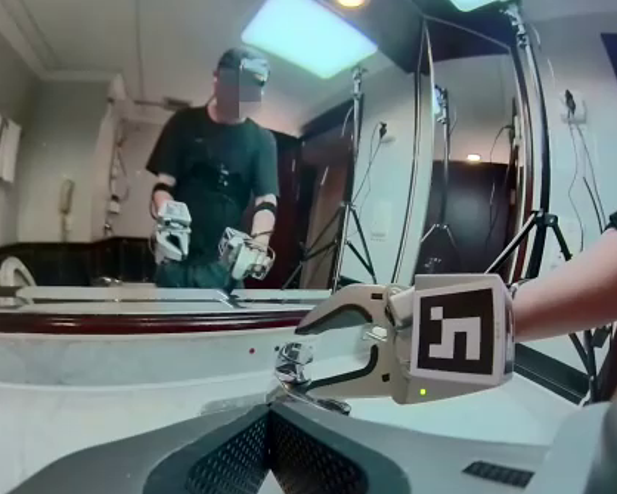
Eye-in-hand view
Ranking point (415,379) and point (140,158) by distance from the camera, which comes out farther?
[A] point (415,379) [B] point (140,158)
[B] point (140,158)
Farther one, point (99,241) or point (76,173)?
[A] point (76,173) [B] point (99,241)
[B] point (99,241)
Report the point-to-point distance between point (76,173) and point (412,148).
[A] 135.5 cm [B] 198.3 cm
[B] 198.3 cm
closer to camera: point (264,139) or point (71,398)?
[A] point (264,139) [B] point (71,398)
[B] point (71,398)
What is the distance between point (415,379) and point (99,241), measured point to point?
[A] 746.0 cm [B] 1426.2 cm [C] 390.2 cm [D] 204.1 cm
[D] 204.1 cm
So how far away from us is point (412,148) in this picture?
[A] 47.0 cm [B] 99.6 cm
[B] 99.6 cm
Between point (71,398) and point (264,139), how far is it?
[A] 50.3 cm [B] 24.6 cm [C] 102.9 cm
[C] 102.9 cm
